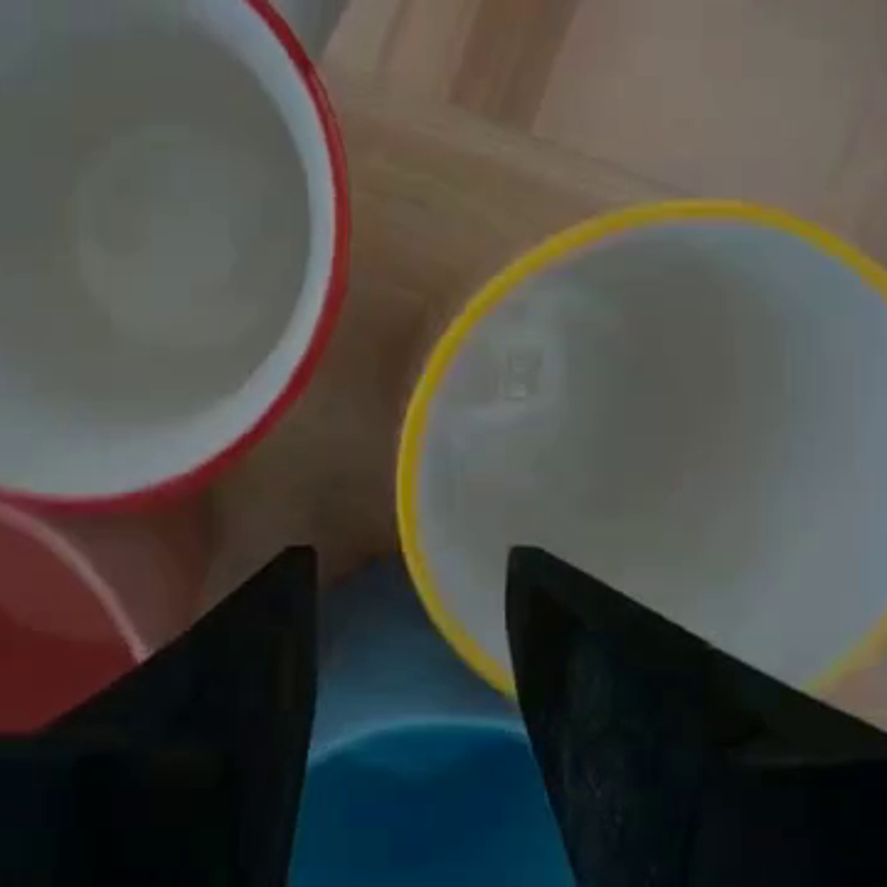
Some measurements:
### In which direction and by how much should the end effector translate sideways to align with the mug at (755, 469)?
6.6 centimetres right.

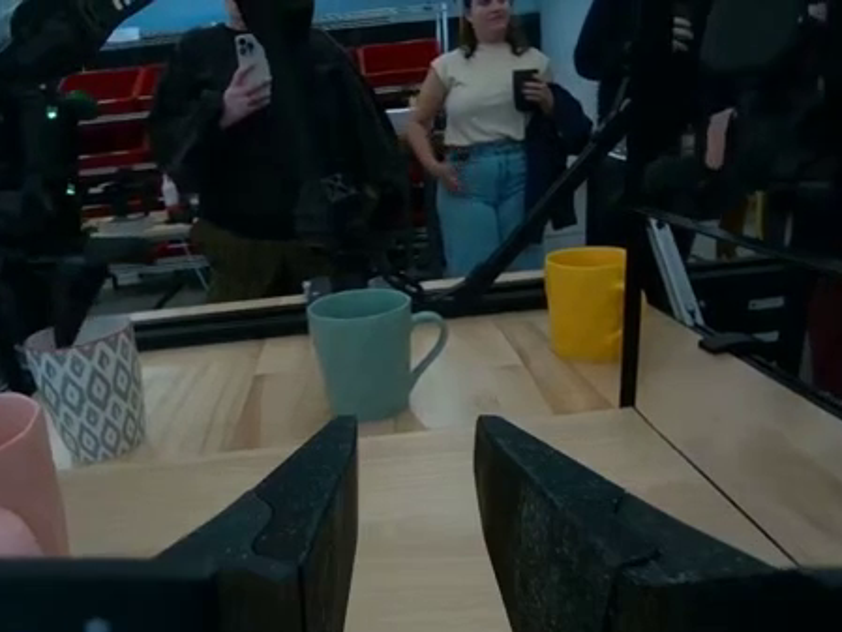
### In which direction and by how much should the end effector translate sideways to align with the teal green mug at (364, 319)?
1.8 centimetres left.

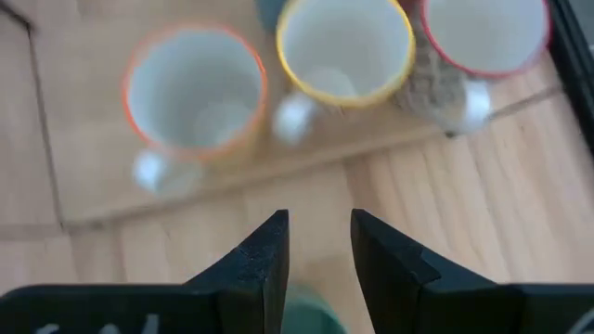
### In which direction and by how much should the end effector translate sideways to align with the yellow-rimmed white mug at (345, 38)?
2.4 centimetres right.

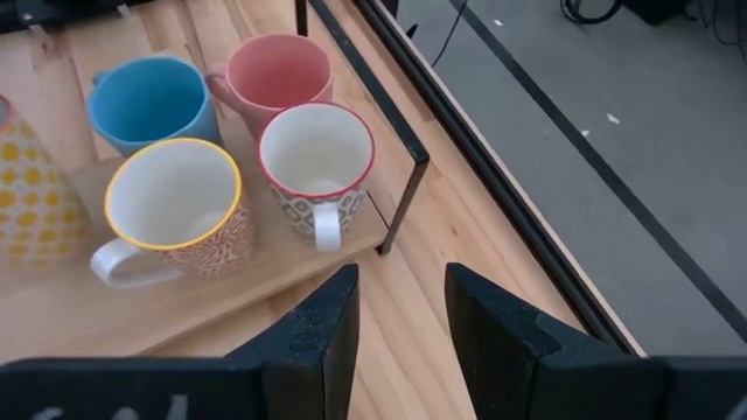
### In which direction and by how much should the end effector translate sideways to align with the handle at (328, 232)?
4.0 centimetres left.

